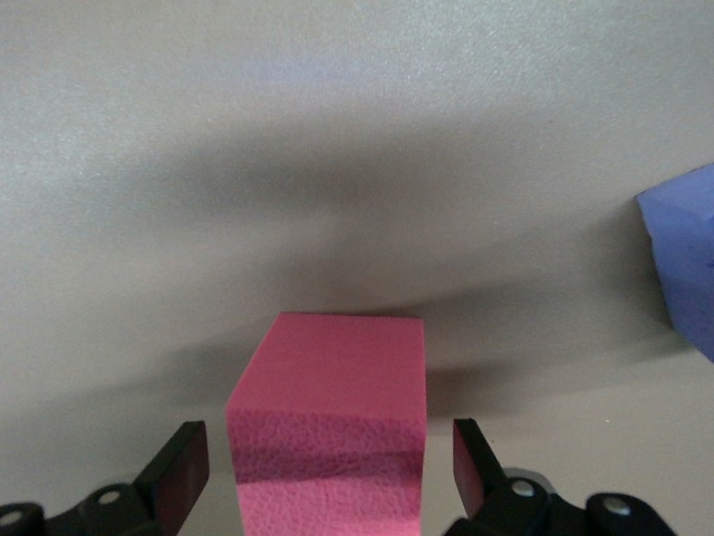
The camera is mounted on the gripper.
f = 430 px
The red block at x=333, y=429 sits 11.9 centimetres from the camera.
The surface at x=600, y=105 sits 13.5 centimetres from the camera.
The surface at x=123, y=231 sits 16.8 centimetres from the camera.
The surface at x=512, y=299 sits 16.1 centimetres from the camera.
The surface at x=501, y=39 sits 13.2 centimetres from the camera.
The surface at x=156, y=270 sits 17.3 centimetres from the camera.
